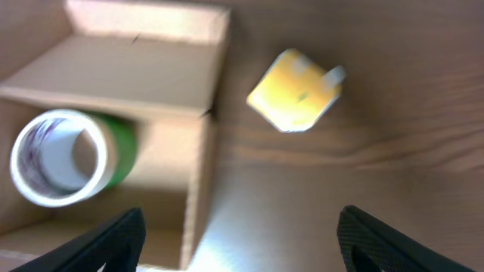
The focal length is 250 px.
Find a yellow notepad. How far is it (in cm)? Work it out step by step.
Location: (296, 91)
Edges: (269, 68), (325, 110)
Apparent size = √((325 - 269)² + (110 - 68)²) = 70 px
Actual size ≈ 8.5 cm
Depth = focal length × actual size / apparent size = 250 × 8.5 / 70 = 30.4 cm
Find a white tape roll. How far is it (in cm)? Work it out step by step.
Location: (53, 184)
Edges: (51, 111), (74, 202)
Apparent size = √((74 - 51)² + (202 - 111)²) = 94 px
Actual size ≈ 9.1 cm
Depth = focal length × actual size / apparent size = 250 × 9.1 / 94 = 24.2 cm
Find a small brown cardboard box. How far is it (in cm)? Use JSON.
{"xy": [119, 59], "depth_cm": 26.6}
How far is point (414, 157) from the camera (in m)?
0.31
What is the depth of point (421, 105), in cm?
31.2
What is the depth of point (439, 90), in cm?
31.3
